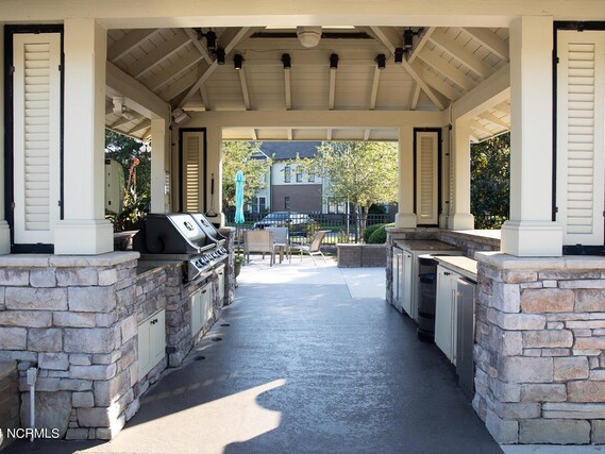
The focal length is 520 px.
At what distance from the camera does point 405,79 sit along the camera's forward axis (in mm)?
7330

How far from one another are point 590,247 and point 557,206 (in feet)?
1.18

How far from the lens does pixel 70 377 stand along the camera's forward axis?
3.29m

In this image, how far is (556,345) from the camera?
10.6 feet

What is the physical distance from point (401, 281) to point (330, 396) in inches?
132

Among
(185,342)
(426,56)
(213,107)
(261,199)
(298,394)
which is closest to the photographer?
(298,394)

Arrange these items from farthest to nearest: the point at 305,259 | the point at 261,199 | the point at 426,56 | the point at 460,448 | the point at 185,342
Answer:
1. the point at 261,199
2. the point at 305,259
3. the point at 426,56
4. the point at 185,342
5. the point at 460,448

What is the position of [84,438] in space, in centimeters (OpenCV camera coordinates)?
(-137, 133, 327)

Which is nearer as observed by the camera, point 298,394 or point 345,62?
point 298,394

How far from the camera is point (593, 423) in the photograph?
10.5ft

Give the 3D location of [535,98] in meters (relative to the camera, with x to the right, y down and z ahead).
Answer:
(1.53, -0.84, 3.41)

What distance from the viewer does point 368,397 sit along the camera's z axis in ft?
13.1

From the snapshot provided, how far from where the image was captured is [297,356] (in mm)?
5047

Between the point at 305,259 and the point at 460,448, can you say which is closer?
the point at 460,448

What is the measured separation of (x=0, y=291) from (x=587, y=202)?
155 inches

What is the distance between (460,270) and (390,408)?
48.2 inches

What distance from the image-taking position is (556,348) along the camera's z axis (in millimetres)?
3220

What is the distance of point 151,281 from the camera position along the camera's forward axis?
4175 millimetres

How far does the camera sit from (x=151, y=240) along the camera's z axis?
16.4 feet

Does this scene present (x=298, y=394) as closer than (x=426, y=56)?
Yes

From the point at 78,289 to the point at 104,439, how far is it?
955mm

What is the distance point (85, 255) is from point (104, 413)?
1003 mm

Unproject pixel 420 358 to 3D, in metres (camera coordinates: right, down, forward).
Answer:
(1.13, 1.27, 5.00)
